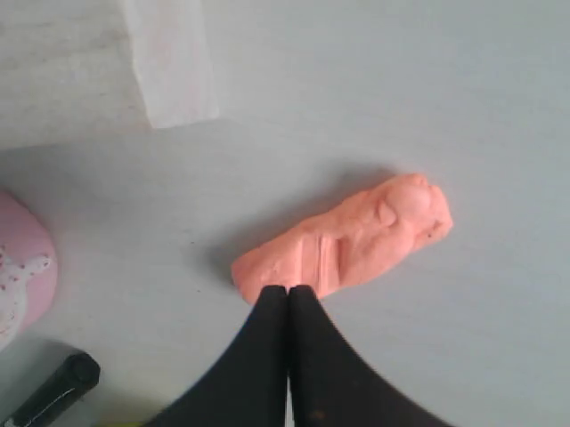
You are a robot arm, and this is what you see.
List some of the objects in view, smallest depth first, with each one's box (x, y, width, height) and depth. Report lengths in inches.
- white paper strip: [119, 0, 99, 128], 4.5 in
- orange modeling clay: [232, 173, 220, 131], 6.0 in
- pink round container: [0, 190, 58, 160], 6.4 in

